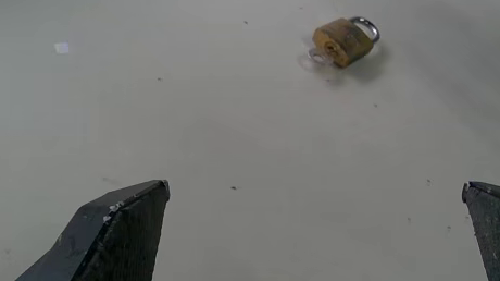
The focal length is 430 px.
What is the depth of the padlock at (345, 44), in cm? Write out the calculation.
Physical size: about 2.4 cm
Edges: (332, 22), (355, 61)
Size in the image = sqrt((355 - 332)^2 + (61 - 22)^2) = 45 px
Distance = focal length * physical size / size in the image = 430 * 2.4 / 45 = 22.9 cm
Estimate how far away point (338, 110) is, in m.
0.197
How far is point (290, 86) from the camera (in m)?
0.196
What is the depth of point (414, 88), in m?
0.224
